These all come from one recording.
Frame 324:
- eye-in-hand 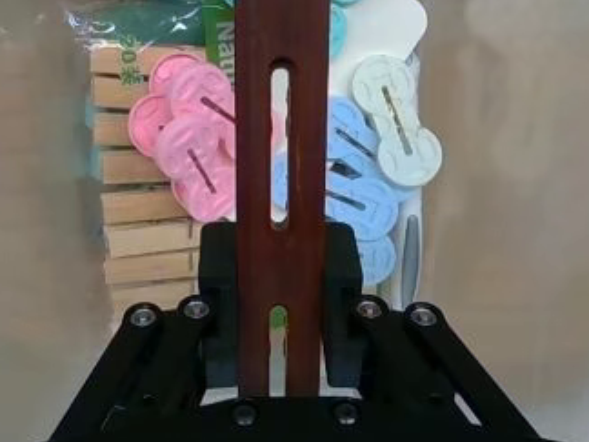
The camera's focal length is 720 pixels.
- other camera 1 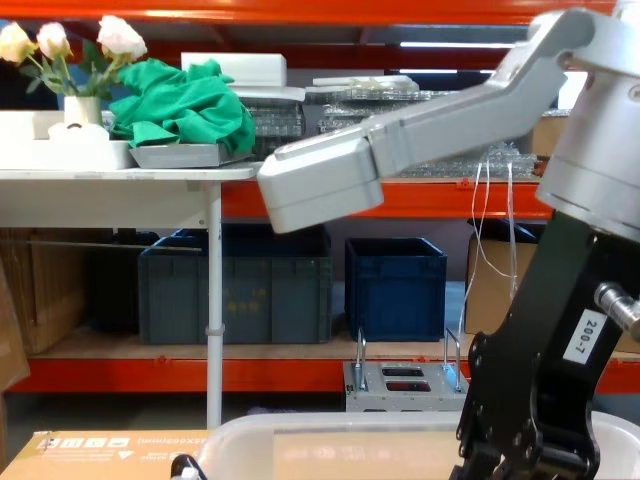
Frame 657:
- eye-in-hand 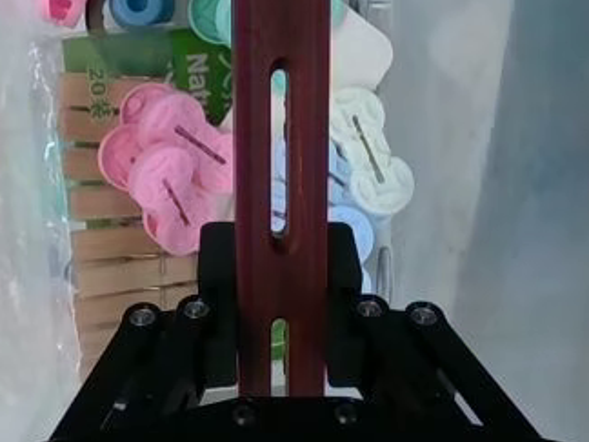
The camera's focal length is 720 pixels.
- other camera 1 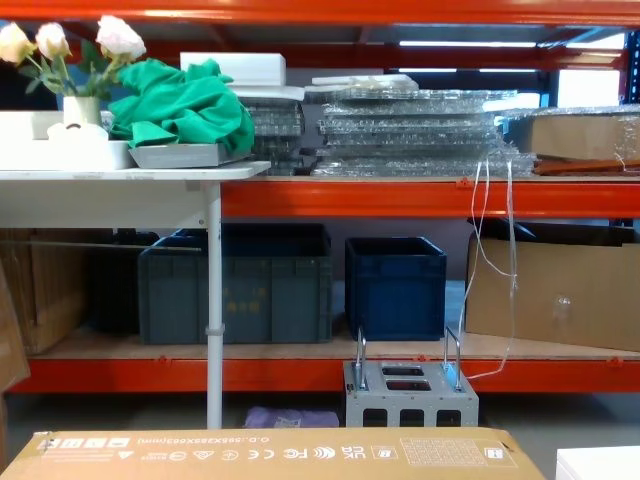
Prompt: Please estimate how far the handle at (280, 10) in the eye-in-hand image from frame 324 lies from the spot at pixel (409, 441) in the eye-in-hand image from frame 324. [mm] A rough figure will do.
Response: I'd say 85 millimeters.

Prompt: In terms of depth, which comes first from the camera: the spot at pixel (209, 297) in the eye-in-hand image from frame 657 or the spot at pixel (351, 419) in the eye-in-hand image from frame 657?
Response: That's the spot at pixel (351, 419) in the eye-in-hand image from frame 657.

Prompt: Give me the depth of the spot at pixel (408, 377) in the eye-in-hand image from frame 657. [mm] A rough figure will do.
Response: 145 millimeters, roughly.

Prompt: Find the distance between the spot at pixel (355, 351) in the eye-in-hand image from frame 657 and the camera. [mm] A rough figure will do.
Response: About 157 millimeters.

